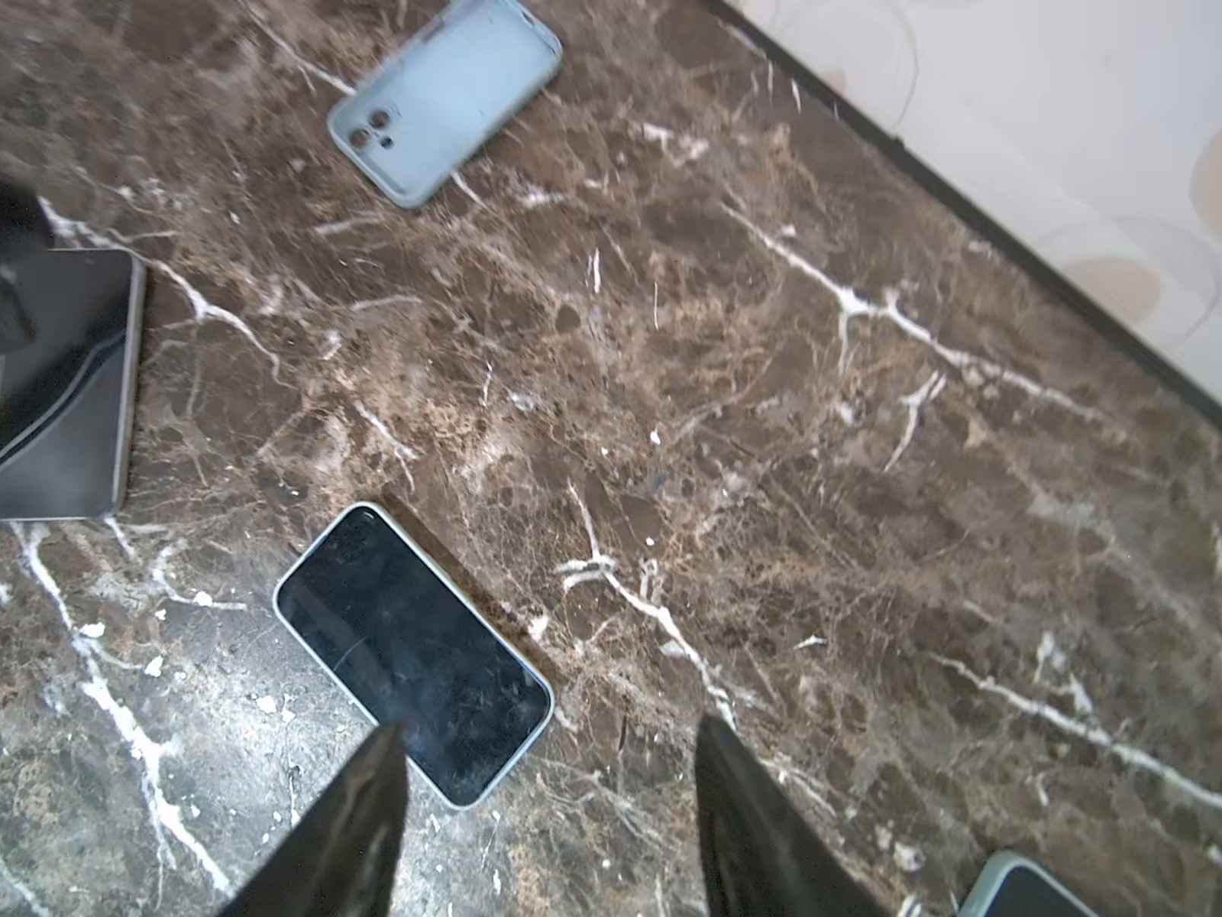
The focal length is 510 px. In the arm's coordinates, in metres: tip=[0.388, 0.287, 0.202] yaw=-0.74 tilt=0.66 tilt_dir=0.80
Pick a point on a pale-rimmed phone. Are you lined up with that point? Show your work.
Pale-rimmed phone: pixel (410, 650)
Where the gripper would land if lowered vertically: (536, 622)
Offset right in the image ≈ -0.066 m
Offset up in the image ≈ -0.012 m
Image right, in the arm's axes = (cos(yaw), sin(yaw)) = (cos(-0.74), sin(-0.74)) = (0.738, -0.674)
Image up, in the arm's axes = (-sin(yaw), cos(yaw)) = (0.674, 0.738)
Move = offset right × image right + offset up × image up = -0.066 × (0.738, -0.674) + (-0.012) × (0.674, 0.738) = (-0.057, 0.036) m
Goal = tip + move = (0.388, 0.287) + (-0.057, 0.036) = (0.331, 0.323) m
Distance to move = √((-0.057)² + 0.036²) = 0.067 m
Lined up (within 0.02 m)? 0.067 ≥ 0.02, so no
